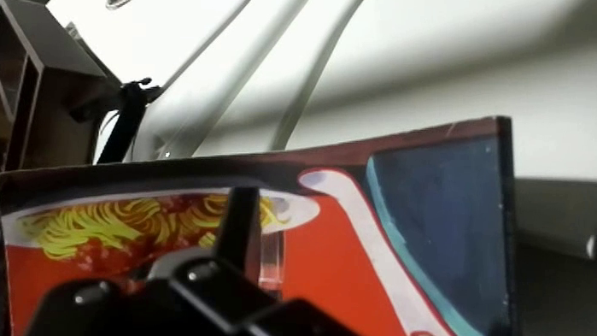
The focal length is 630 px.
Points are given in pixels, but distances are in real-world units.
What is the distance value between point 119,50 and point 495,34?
41.9cm

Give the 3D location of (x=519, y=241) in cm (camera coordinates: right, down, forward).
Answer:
(7.8, 2.6, 22.0)

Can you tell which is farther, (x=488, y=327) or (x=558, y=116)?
(x=558, y=116)

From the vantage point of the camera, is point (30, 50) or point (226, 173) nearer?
point (226, 173)

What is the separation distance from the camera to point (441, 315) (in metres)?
0.20

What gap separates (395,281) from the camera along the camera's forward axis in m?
0.22

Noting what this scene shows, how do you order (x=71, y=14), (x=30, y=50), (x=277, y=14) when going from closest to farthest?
(x=277, y=14)
(x=30, y=50)
(x=71, y=14)

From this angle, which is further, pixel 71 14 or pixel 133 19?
pixel 71 14

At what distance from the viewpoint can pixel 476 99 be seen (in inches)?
10.39

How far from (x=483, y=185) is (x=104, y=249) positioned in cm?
17.8

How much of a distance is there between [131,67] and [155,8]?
0.265 feet

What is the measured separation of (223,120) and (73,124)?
0.622 feet

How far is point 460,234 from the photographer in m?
0.20

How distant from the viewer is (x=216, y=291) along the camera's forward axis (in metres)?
0.11

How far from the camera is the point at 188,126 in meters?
0.43

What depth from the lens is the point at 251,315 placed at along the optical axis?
3.88 inches

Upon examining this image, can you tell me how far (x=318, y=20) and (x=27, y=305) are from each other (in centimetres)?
23.1

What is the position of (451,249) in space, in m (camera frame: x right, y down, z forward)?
(0.048, 0.026, 0.199)

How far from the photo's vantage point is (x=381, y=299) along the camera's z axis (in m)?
0.22

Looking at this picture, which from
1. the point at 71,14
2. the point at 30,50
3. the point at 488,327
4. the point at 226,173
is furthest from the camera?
the point at 71,14

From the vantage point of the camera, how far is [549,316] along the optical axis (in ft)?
0.65

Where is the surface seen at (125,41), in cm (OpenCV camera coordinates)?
(-16.8, -12.3, 60.4)

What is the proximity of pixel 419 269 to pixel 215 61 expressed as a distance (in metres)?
0.29
